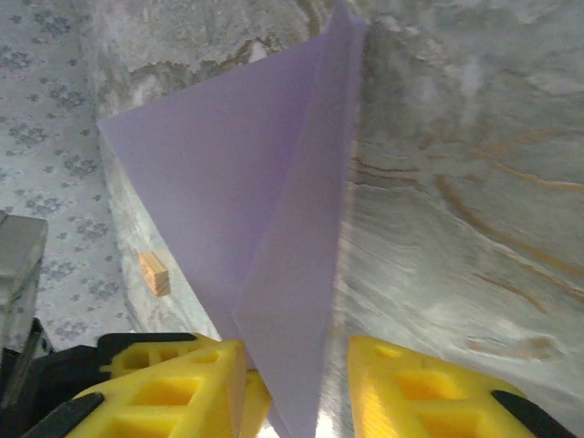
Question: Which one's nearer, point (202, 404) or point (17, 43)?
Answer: point (202, 404)

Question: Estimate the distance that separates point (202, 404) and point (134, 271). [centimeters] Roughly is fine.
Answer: 53 cm

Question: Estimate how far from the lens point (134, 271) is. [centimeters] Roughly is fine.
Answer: 54 cm

